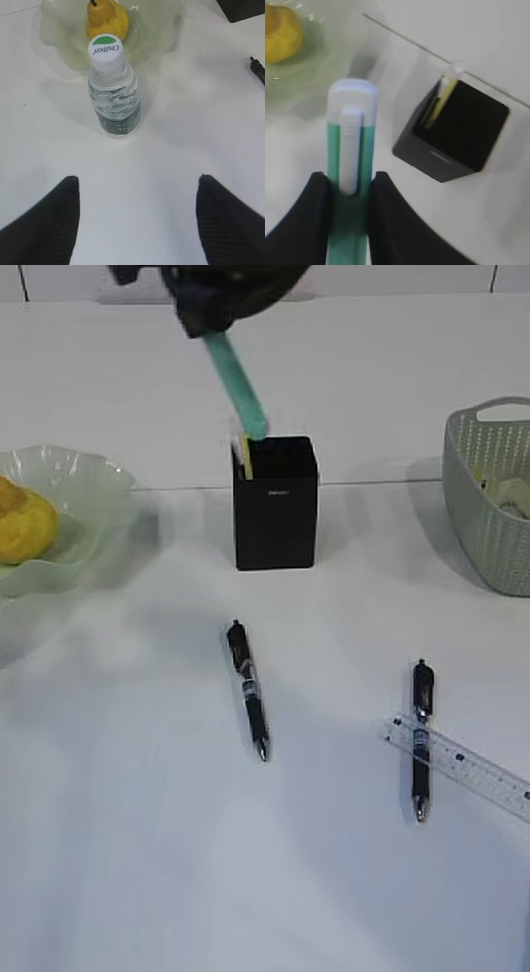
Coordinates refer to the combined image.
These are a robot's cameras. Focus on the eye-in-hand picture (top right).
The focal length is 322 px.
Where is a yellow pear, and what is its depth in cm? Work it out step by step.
Pixel: (271, 31)
Endpoints: (270, 63), (272, 5)
Apparent span = √((272 − 270)² + (63 − 5)²) = 58 px
Real span ≈ 6.8 cm
Distance = focal length × real span ÷ apparent span = 322 × 6.8 ÷ 58 = 37.8 cm
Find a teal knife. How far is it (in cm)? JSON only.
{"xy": [350, 139], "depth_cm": 10.3}
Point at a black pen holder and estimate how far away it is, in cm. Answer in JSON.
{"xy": [454, 132], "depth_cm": 32.3}
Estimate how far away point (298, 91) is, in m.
0.410
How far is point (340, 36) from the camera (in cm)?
42.4
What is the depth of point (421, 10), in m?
0.466
